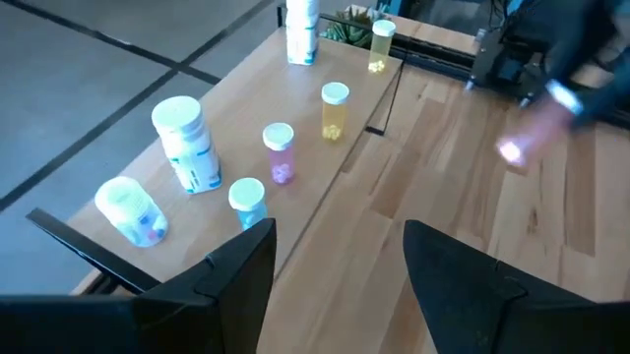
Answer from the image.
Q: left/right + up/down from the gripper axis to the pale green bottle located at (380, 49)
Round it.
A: Aligning the claw with the pale green bottle located at (380, 49) in the gripper's frame takes 7 centimetres to the right and 7 centimetres up.
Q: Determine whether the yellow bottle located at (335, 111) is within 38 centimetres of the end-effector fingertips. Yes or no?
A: Yes.
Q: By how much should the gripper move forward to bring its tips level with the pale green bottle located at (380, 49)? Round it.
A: 33 centimetres or so.
